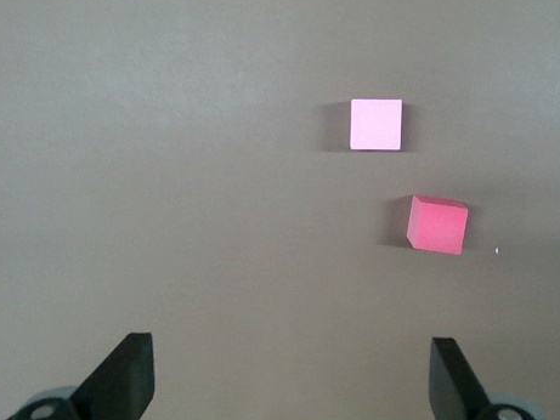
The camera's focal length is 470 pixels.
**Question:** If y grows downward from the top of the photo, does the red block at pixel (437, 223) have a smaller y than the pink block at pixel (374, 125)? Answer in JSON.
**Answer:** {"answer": "no"}

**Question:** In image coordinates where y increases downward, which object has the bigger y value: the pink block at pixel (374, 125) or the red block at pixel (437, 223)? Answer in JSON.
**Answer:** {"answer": "the red block"}

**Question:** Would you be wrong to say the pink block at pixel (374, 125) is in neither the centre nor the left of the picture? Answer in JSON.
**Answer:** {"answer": "no"}

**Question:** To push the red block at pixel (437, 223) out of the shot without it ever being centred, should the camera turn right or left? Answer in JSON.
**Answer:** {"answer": "left"}

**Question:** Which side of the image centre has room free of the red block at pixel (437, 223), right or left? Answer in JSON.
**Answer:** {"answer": "left"}

